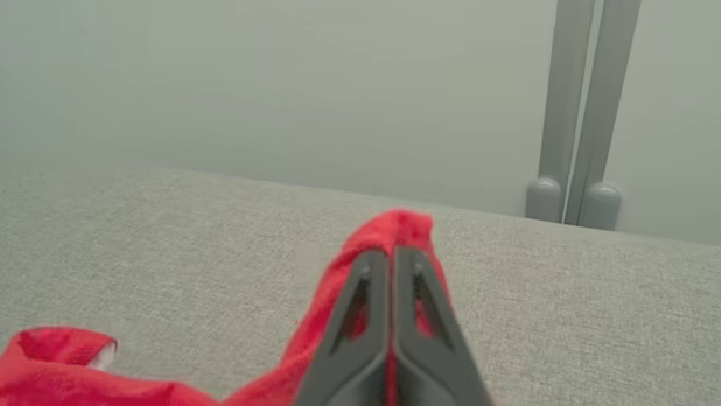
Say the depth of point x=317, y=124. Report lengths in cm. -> Around 76 centimetres.
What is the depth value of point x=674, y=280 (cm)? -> 34 centimetres, roughly.
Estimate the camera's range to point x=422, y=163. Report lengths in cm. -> Looks like 73 centimetres.
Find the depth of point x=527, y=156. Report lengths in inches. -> 27 inches or so.
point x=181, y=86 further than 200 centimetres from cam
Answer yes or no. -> no
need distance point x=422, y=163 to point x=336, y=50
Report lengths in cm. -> About 18 centimetres, straight-line.
